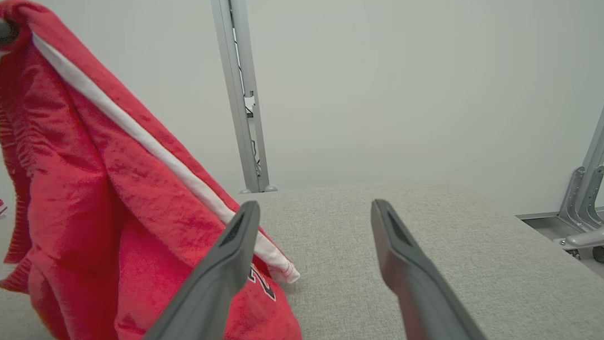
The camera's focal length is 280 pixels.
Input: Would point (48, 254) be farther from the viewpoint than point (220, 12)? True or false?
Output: False
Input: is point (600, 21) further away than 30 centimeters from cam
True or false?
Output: True
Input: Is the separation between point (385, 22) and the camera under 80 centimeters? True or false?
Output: True
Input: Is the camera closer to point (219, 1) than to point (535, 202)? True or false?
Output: True
